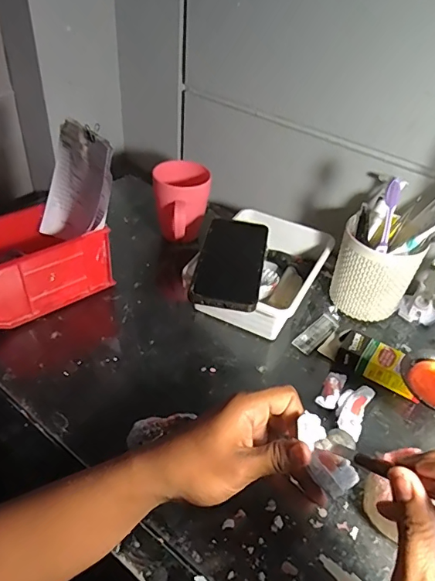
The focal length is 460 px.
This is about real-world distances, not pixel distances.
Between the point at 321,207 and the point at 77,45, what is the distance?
1.406 feet

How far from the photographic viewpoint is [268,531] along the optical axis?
1.251 ft

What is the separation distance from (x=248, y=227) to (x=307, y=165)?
134 millimetres

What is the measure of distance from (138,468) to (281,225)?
41.9 cm

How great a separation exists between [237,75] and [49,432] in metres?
0.523

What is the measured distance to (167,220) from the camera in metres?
0.635

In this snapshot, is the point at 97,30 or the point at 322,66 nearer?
the point at 322,66

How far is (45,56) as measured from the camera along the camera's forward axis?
0.678 metres

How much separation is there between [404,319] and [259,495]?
1.047ft

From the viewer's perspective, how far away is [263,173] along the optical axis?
2.365ft

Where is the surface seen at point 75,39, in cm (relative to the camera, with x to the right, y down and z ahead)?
(-20.5, -36.0, 69.7)

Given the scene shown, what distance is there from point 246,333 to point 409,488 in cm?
32.9

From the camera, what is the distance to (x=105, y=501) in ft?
1.073

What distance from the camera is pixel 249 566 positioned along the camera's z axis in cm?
36.0

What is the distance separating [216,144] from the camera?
72.9cm

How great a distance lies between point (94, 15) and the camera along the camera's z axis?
70.5 cm

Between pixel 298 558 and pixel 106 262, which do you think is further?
pixel 106 262

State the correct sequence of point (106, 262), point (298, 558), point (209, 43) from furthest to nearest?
point (209, 43), point (106, 262), point (298, 558)

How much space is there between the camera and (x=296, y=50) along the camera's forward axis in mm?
632

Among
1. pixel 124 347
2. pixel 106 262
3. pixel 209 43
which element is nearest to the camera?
pixel 124 347

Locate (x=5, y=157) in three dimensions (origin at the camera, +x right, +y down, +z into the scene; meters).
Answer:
(-0.341, -0.212, 0.762)

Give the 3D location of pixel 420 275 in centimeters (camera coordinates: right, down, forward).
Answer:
(25.8, -1.9, 59.1)

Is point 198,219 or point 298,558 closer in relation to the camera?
point 298,558
